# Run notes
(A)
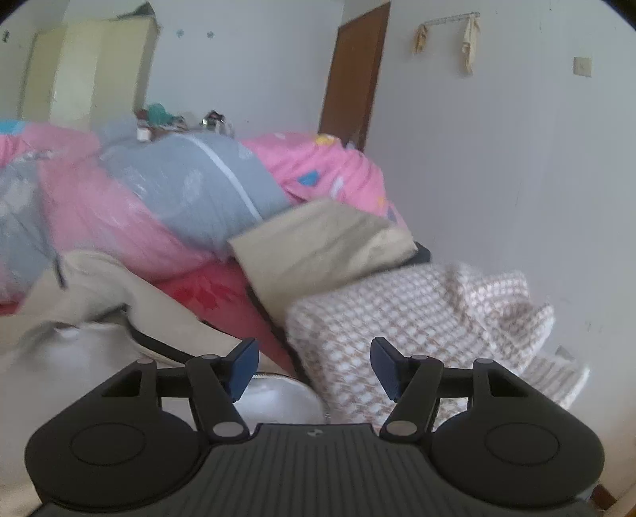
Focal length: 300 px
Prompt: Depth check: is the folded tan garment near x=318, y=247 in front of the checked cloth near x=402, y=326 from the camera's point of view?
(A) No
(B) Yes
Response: A

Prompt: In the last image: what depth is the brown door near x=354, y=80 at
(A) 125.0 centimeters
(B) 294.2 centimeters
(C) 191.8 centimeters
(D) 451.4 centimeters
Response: C

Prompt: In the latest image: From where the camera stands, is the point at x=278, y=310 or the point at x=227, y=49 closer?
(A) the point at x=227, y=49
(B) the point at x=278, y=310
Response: B

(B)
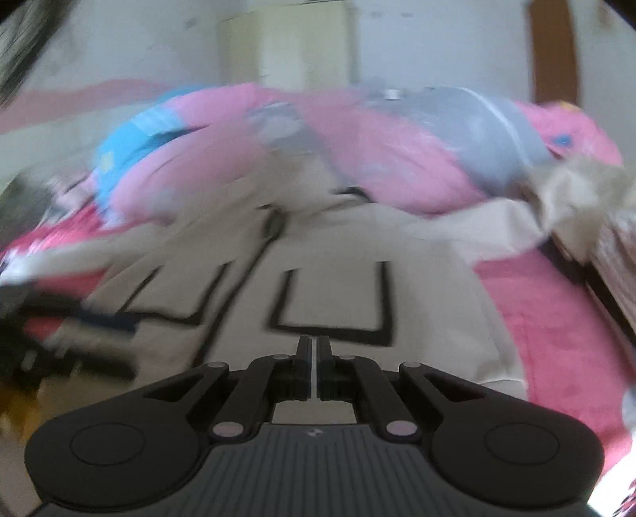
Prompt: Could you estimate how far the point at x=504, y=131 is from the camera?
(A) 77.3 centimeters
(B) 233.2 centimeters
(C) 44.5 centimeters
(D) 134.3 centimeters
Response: C

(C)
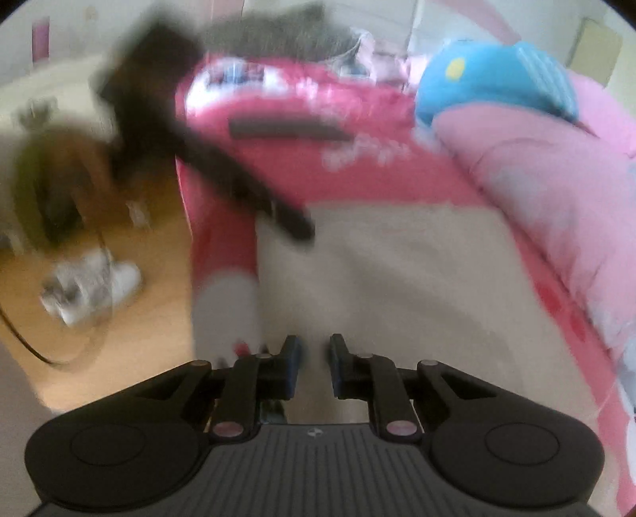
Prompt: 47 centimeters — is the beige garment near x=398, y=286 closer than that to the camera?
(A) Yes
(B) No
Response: A

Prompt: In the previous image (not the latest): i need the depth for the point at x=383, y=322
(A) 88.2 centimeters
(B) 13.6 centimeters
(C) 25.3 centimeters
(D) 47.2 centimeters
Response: C

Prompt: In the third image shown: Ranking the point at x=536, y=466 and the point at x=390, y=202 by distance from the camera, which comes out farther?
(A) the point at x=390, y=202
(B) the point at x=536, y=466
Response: A

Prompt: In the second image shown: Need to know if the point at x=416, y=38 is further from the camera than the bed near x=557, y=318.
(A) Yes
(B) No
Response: A

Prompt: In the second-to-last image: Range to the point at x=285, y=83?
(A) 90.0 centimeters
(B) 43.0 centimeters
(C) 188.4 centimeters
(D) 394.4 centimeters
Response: C

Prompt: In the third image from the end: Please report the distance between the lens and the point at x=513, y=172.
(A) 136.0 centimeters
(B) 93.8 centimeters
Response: B

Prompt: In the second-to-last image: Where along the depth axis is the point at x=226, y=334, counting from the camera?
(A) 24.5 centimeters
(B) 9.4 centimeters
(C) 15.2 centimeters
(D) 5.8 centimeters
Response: A

